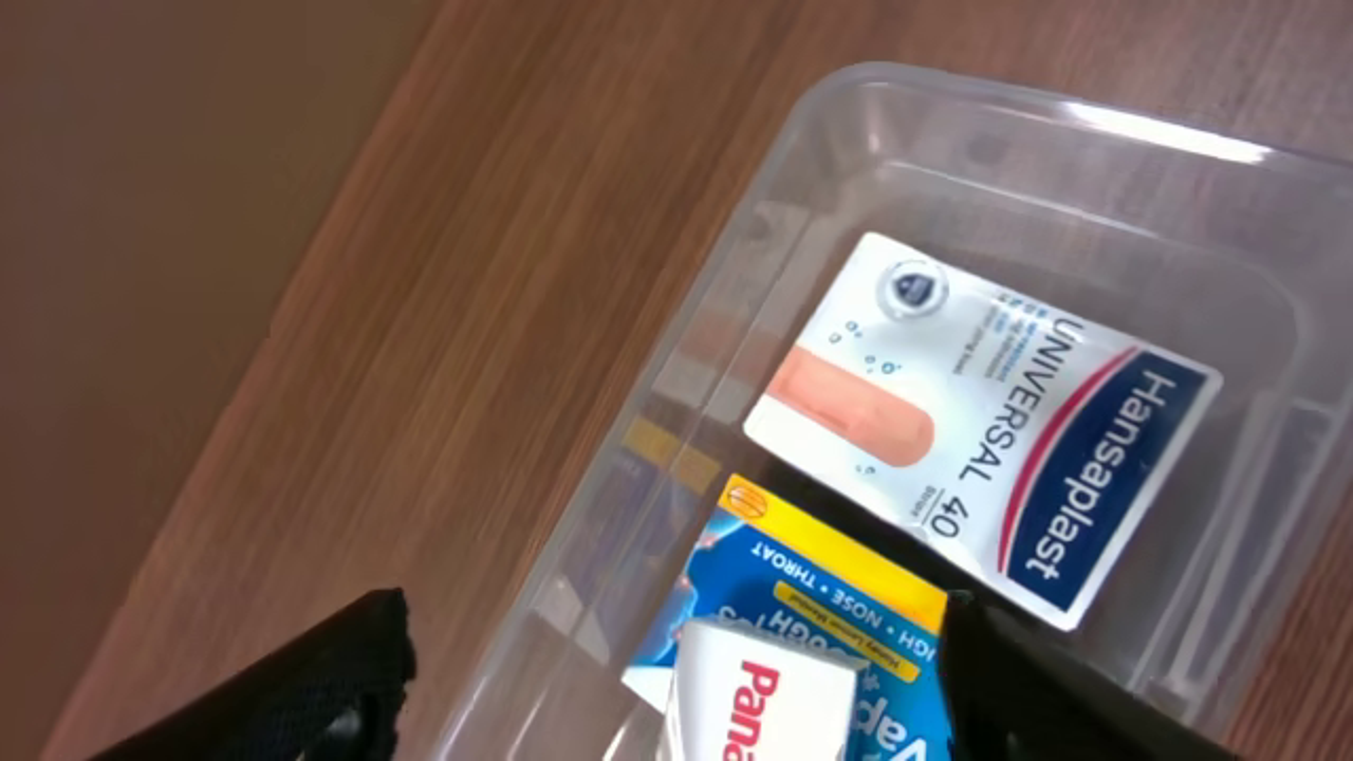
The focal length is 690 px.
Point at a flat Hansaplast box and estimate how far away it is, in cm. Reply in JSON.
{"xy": [984, 432], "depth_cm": 19.4}
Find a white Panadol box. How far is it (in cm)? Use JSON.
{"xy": [764, 709], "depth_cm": 18.4}
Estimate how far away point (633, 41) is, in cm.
34.1
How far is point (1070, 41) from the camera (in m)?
0.25
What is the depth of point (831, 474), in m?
0.21
